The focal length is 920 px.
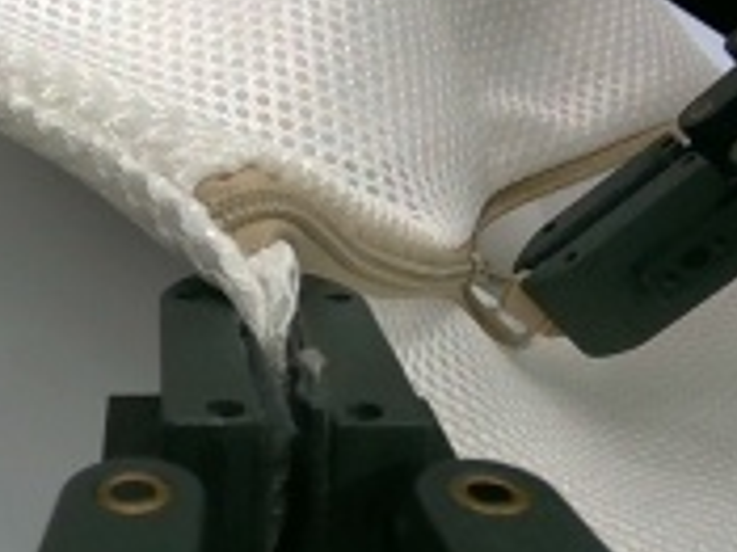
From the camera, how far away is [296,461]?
0.09 metres

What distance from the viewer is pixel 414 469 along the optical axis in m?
0.08

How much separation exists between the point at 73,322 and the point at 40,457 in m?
0.03

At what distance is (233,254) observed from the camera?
109 millimetres

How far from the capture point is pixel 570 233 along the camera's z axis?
0.20 m

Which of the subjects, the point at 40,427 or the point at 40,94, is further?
the point at 40,427

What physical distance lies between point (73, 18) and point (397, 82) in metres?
0.07

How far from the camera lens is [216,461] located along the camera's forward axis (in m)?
0.08

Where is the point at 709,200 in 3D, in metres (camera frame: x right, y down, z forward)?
(0.060, -0.014, 0.182)

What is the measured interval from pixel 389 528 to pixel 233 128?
94mm

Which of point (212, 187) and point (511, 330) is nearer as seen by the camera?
point (212, 187)

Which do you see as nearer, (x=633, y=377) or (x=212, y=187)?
(x=212, y=187)

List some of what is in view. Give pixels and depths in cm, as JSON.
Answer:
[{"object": "tan zipper", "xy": [364, 254], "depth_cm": 17.1}]

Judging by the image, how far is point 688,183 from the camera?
0.18 metres

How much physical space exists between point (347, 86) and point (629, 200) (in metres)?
0.06

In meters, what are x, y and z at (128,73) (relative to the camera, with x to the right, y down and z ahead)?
(-0.041, -0.035, 0.154)

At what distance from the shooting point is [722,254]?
18.6cm

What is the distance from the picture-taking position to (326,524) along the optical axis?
8.0 cm
